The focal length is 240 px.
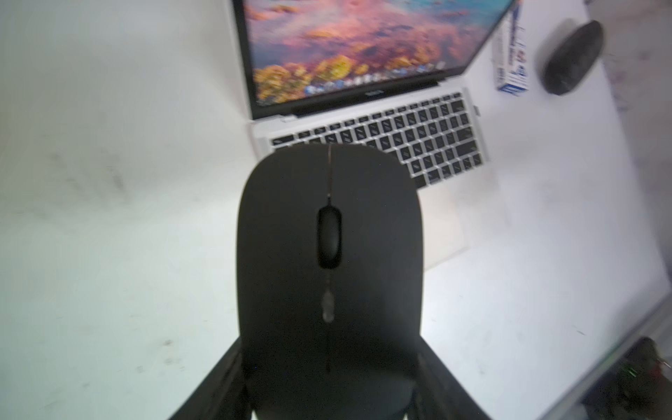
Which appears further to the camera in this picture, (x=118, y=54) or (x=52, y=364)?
(x=118, y=54)

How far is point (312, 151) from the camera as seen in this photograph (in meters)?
0.068

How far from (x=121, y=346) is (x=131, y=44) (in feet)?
0.844

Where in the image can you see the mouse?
(329, 254)

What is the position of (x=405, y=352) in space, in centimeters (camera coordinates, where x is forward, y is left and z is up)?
(7.2, -2.2, -4.2)

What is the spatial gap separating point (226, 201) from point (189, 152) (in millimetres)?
57

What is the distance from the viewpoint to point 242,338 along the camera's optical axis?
0.230 feet

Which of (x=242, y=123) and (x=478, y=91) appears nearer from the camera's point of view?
(x=242, y=123)

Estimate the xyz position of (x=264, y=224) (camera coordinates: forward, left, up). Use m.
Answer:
(0.067, 0.019, -0.005)

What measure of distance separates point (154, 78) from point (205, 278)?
186mm

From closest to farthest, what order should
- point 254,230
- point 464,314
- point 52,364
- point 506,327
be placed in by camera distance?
point 254,230 < point 52,364 < point 464,314 < point 506,327

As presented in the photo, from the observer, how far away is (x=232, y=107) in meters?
0.245

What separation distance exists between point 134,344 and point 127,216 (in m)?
0.105

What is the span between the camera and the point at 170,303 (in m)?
0.215

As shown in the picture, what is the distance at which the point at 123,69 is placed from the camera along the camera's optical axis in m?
0.219

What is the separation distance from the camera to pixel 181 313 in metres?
0.217

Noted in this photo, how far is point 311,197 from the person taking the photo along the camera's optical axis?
0.219ft

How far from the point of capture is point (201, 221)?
0.748ft
